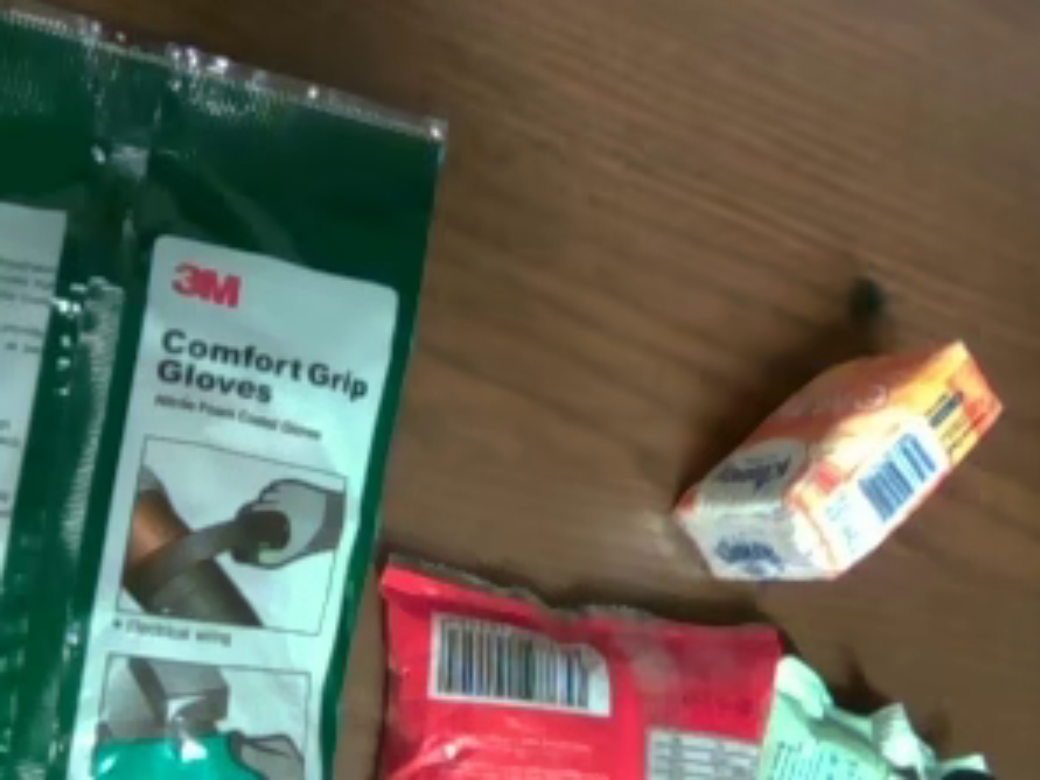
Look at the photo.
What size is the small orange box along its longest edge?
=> 3 in.
